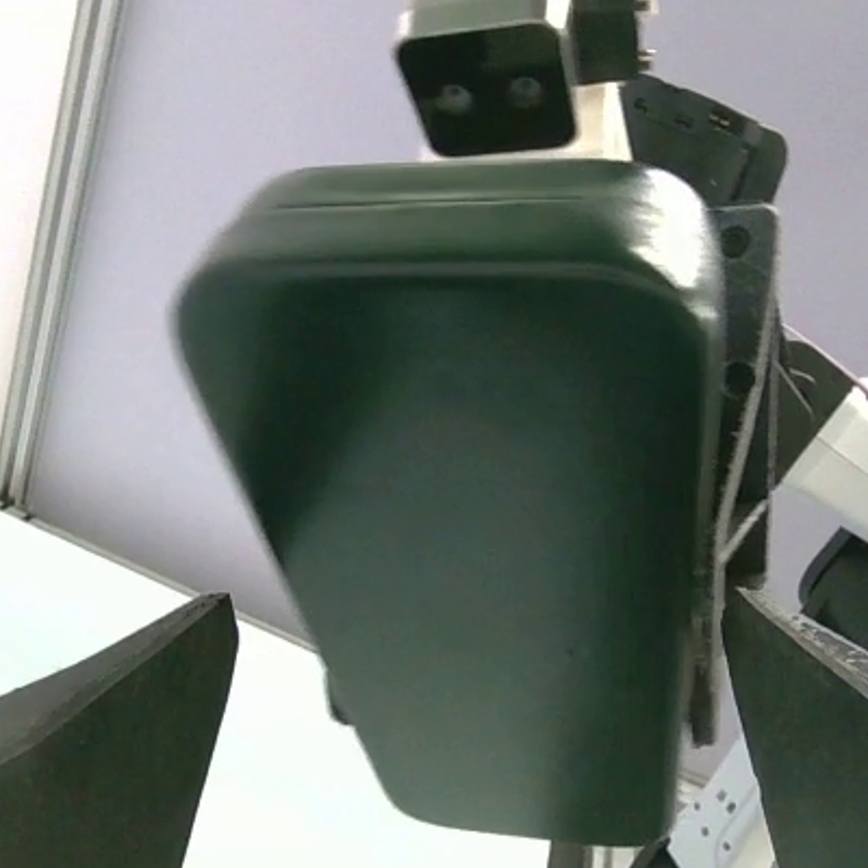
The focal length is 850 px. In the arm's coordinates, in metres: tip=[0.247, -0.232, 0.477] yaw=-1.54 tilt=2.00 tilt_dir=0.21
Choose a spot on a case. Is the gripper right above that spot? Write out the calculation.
Case: pixel (478, 500)
Going straight down, the gripper lands at: (433, 684)
Error right in the image ≈ -0.009 m, after correcting for the viewing angle (in raw pixels, the point is right of the landing spot)
Error up in the image ≈ -0.025 m, after correcting for the viewing angle (in raw pixels, the point is above the landing spot)
Image right, in the arm's axes = (cos(yaw), sin(yaw)) = (cos(-1.54), sin(-1.54)) = (0.031, -1.000)
Image up, in the arm's axes = (-sin(yaw), cos(yaw)) = (1.000, 0.031)
Move = error right * image right + error up * image up = -0.009 * (0.031, -1.000) + (-0.025) * (1.000, 0.031) = (-0.025, 0.008) m
Target = tip + move = (0.247, -0.232) + (-0.025, 0.008) = (0.222, -0.224) m
Distance to move = sqrt((-0.025)^2 + 0.008^2) = 0.026 m
Lined up (within 0.02 m)? 0.026 >= 0.02, so no
